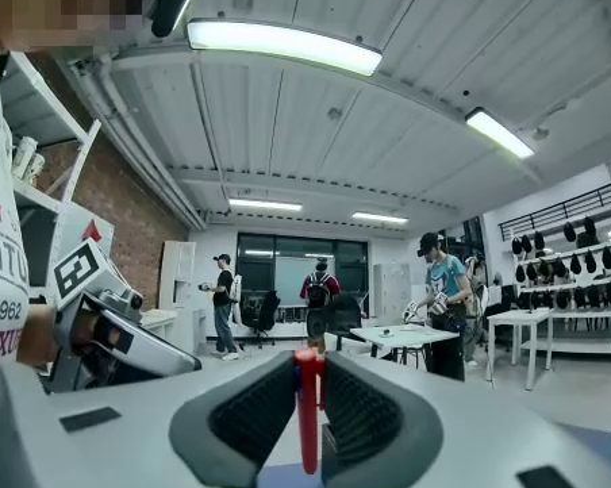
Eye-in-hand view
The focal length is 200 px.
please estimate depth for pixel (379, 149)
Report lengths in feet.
That's 7.8 feet.
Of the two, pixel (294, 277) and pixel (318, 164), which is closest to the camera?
Should be pixel (318, 164).
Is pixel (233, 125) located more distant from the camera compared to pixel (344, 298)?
No.
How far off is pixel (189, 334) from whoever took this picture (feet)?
Around 9.4 feet.
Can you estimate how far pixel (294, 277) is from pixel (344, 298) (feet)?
They're about 7.1 feet apart.
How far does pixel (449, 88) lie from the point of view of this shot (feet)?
Somewhere near 4.4 feet.
